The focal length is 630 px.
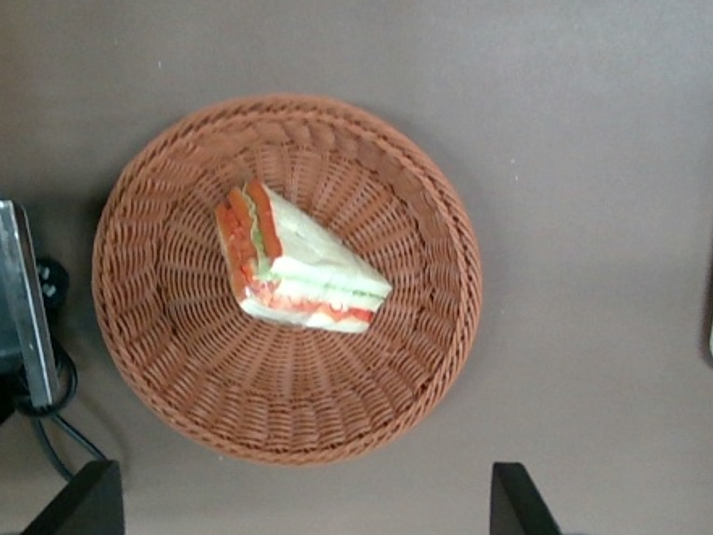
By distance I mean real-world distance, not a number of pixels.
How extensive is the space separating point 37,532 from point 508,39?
45.8 centimetres

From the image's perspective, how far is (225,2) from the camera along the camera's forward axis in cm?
46.7

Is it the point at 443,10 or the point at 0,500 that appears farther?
the point at 0,500

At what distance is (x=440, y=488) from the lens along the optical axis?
0.58 metres

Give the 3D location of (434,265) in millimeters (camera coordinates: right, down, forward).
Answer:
(62, -1, 499)

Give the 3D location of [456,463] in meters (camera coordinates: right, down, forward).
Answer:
(0.093, 0.181, 0.577)

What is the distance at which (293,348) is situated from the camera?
528 mm

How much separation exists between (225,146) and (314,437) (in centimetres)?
24.5

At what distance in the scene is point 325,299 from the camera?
0.44 meters

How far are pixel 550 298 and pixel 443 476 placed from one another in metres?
0.19

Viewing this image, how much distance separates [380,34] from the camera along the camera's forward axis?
0.47 m

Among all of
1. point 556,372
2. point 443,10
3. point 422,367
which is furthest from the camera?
point 556,372

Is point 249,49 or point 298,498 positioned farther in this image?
point 298,498

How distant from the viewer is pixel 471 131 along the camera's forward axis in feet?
1.62

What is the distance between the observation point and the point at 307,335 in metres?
0.52

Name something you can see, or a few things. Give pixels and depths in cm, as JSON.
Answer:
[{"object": "basket", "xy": [185, 375], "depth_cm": 52.3}]

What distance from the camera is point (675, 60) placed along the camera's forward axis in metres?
0.48

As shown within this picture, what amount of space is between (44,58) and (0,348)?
0.729 ft
